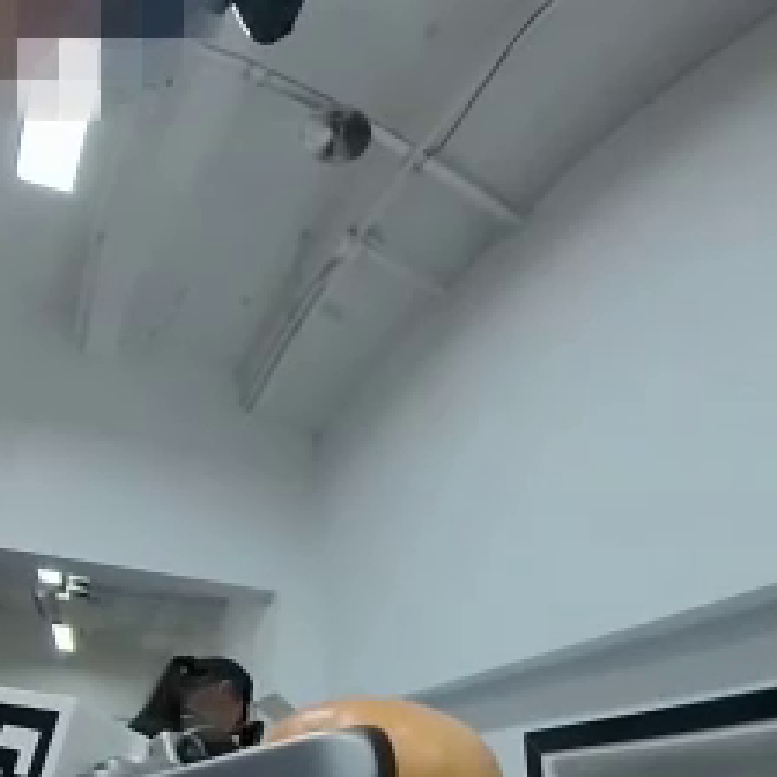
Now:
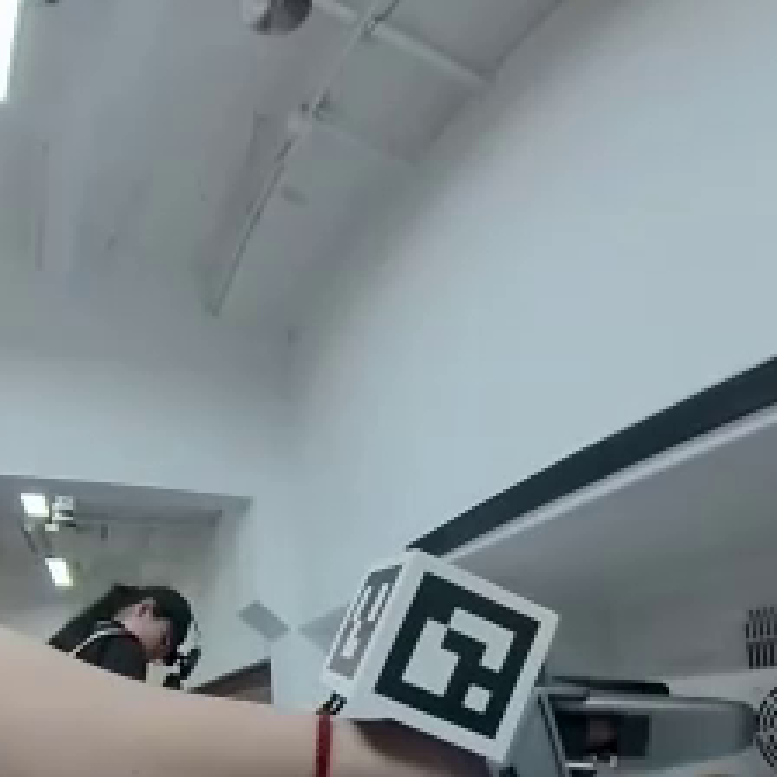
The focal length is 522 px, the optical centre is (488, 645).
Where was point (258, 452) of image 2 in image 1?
[282, 548]
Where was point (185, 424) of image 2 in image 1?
[214, 517]
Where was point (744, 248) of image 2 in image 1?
[763, 417]
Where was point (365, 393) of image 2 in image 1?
[395, 506]
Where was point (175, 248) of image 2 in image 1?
[212, 345]
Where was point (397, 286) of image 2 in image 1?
[429, 407]
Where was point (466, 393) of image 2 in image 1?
[499, 521]
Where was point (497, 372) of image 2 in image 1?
[530, 506]
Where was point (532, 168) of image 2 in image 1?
[565, 314]
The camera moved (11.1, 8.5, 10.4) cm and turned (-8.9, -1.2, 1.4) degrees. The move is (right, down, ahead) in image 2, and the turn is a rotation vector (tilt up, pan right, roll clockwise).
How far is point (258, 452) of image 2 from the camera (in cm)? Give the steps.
Match in image 1: (282, 548)
Lens distortion: too large to triangulate
Estimated depth ≈ 236.1 cm
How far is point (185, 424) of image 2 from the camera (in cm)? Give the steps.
Match in image 1: (214, 517)
Lens distortion: too large to triangulate
Estimated depth ≈ 215.5 cm
